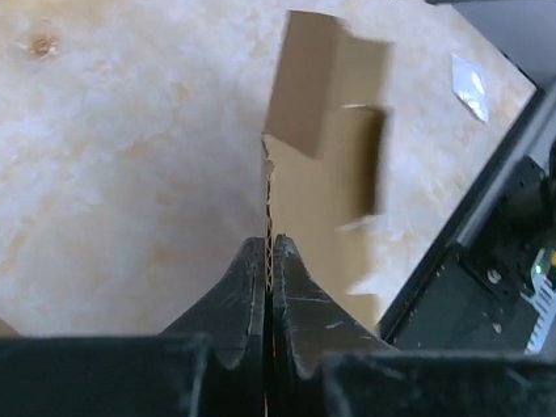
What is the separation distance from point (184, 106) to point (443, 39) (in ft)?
1.264

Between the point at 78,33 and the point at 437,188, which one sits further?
the point at 437,188

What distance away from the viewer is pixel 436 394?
0.032 m

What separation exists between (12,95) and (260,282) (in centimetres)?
38.5

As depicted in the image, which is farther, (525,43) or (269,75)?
(525,43)

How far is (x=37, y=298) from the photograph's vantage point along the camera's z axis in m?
0.360

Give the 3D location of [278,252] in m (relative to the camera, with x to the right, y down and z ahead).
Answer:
(0.000, 0.011, 0.128)

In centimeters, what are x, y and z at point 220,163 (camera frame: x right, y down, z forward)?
(-5.2, -4.1, 46.1)

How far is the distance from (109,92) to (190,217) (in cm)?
13.4

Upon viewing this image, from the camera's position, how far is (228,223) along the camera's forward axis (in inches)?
17.36

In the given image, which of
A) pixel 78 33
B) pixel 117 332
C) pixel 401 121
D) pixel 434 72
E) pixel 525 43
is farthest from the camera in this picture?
pixel 525 43

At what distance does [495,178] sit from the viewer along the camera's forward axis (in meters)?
0.589

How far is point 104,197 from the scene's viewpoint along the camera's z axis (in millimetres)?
406

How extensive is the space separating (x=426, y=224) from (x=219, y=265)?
0.228 m

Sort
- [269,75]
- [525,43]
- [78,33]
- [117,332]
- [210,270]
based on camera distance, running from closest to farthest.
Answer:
[117,332] → [210,270] → [78,33] → [269,75] → [525,43]

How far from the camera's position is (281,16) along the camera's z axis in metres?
0.566

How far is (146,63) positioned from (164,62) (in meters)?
0.018

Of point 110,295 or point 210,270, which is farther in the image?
point 210,270

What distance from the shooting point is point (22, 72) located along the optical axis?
419 mm

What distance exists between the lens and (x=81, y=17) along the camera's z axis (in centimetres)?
46.2

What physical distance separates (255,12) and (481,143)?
0.308 metres

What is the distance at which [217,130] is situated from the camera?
1.551 ft

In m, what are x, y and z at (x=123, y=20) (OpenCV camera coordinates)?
(-0.148, -0.181, 0.480)
